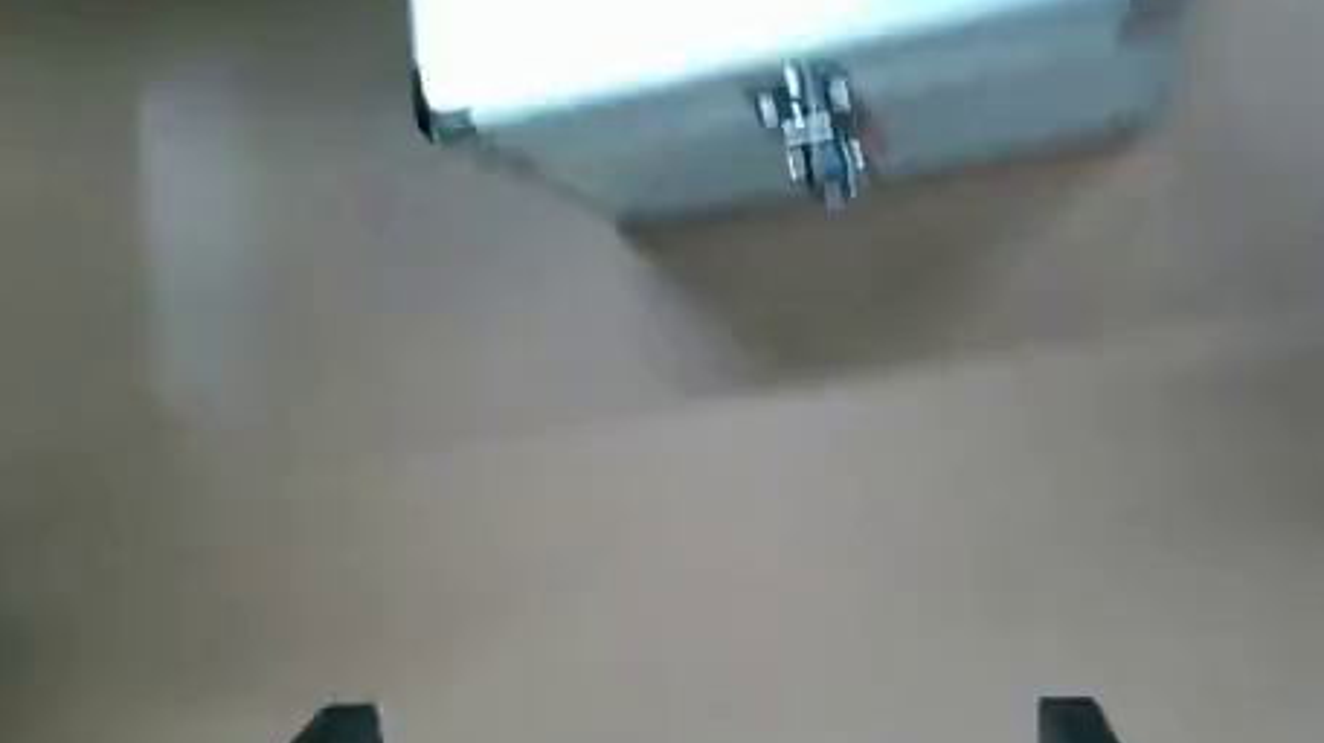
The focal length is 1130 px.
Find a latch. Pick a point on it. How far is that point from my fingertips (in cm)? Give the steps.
Where the fingertips would meet: at (720, 712), depth ≈ 15.6 cm
Latch: at (814, 111), depth ≈ 35.1 cm
Ahead = object depth - fingertip depth = 35.1 - 15.6 = 19.5 cm
Right of the fingertips ≈ 1.9 cm
Down from the fingertips ≈ -11.9 cm
Distance = √(ahead² + right² + down²) = √(19.5² + 1.9² + (-11.9)²) = 22.9 cm
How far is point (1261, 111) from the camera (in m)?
0.437
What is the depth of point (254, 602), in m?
0.548
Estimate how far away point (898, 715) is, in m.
0.462
